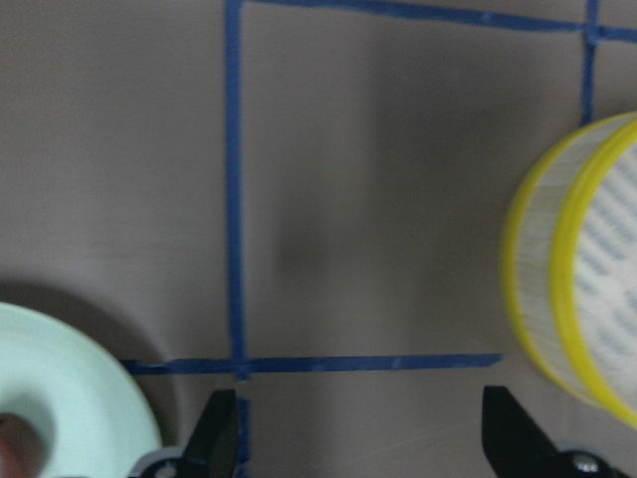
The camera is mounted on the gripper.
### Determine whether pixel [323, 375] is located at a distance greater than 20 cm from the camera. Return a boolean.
True

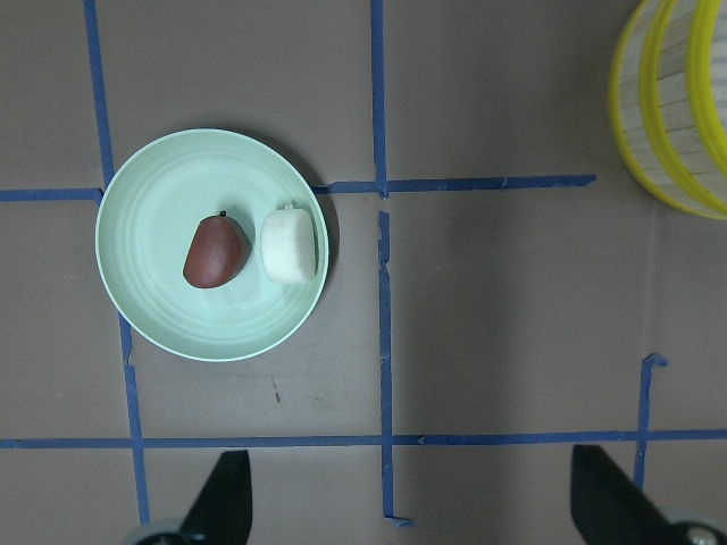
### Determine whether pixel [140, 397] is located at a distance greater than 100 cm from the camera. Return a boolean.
False

